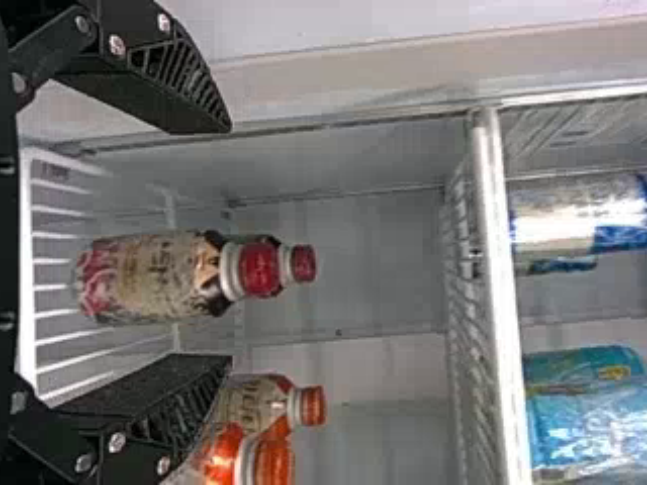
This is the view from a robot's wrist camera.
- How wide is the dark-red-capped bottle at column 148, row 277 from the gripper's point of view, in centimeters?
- 6.0 centimeters
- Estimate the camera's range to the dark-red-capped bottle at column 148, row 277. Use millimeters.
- 285 millimeters
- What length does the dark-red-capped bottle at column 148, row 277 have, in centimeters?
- 13.6 centimeters
